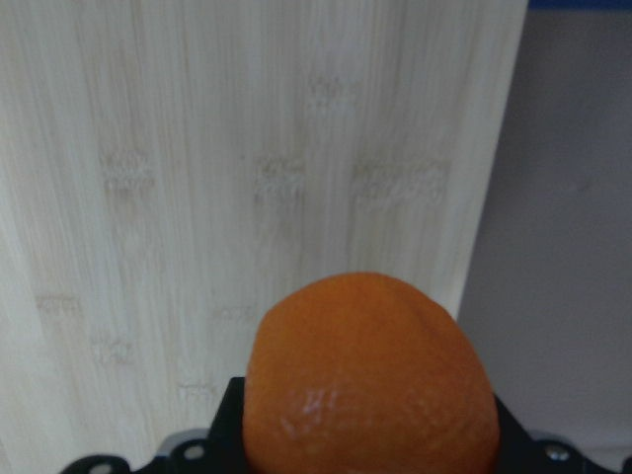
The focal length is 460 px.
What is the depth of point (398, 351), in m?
0.115
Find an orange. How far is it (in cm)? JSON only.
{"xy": [367, 390], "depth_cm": 10.6}
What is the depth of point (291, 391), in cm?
11.1
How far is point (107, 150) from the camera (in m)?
0.188
